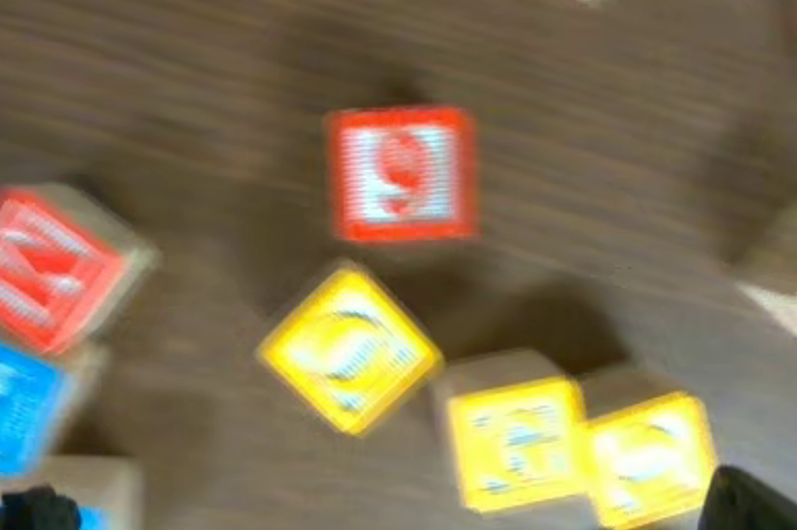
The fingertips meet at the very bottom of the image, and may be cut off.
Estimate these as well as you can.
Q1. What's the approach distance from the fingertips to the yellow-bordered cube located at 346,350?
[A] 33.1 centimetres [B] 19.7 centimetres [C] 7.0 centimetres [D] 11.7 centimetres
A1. [C] 7.0 centimetres

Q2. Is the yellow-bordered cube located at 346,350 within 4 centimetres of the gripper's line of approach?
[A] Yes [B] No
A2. [A] Yes

